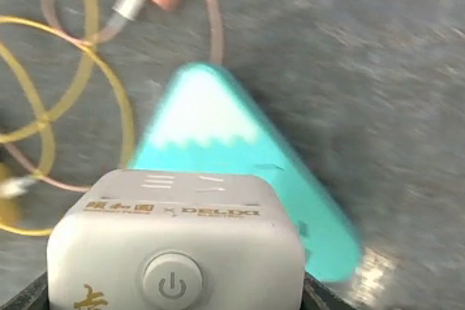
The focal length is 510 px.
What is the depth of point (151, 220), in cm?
10.8
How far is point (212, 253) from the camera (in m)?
0.11
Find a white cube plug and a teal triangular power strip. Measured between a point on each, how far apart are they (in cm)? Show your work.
White cube plug: pixel (175, 309), depth ≈ 10.9 cm
Teal triangular power strip: pixel (289, 185), depth ≈ 25.6 cm
Difference across the image ≈ 6.4 cm
Depth difference = 25.6 − 10.9 = 14.7 cm
Distance = √(difference across the image² + depth difference²) = √(6.4² + 14.7²) = 16.0 cm
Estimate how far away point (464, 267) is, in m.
0.27
